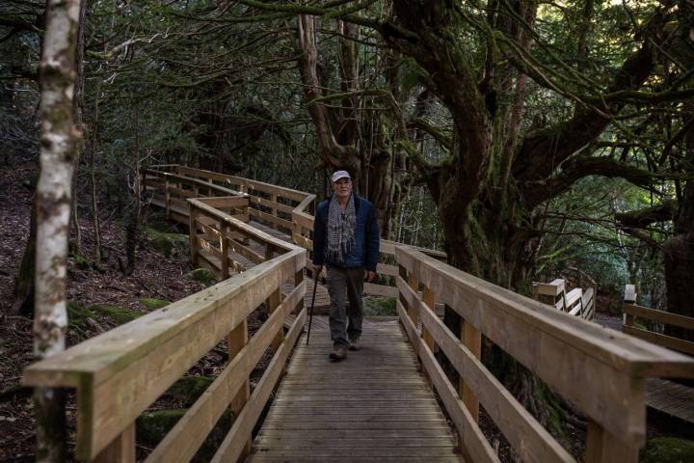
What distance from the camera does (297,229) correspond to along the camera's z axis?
34.3ft

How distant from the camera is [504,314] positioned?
2480 mm

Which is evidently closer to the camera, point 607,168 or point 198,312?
point 198,312

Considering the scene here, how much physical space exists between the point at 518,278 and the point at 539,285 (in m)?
2.43

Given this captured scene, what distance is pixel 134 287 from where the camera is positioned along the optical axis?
9180mm

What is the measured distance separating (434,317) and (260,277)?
140cm

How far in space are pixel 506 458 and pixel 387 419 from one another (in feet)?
12.6

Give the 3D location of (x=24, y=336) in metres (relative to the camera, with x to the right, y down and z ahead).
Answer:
(-3.22, 1.04, 5.45)

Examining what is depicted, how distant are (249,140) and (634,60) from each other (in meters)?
14.8

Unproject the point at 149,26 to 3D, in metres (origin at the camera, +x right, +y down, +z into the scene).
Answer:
(-3.22, -3.35, 8.91)

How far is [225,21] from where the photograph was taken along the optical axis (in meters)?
5.66

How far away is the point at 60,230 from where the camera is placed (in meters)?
1.73

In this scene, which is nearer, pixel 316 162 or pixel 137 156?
pixel 137 156

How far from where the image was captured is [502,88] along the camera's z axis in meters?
6.82

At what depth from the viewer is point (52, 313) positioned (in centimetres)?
172

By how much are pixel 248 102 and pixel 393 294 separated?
29.9 feet

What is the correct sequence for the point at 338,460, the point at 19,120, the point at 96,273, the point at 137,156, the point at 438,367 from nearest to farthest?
the point at 338,460 < the point at 438,367 < the point at 96,273 < the point at 137,156 < the point at 19,120

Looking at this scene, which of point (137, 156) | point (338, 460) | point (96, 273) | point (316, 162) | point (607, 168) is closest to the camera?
point (338, 460)

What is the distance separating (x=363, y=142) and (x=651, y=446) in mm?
7545

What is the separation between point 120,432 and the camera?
5.27 ft

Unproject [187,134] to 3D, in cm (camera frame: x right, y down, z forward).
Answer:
(-421, -256, 1440)

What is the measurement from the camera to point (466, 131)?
562 cm

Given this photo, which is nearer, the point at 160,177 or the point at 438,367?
the point at 438,367
